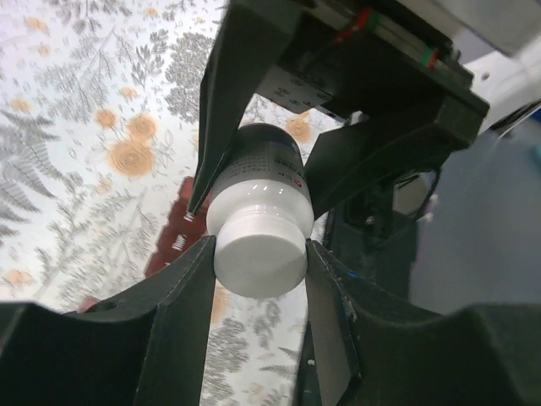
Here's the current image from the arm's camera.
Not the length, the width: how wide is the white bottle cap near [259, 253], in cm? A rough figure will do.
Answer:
4 centimetres
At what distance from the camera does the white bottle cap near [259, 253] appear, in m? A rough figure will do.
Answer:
0.13 metres
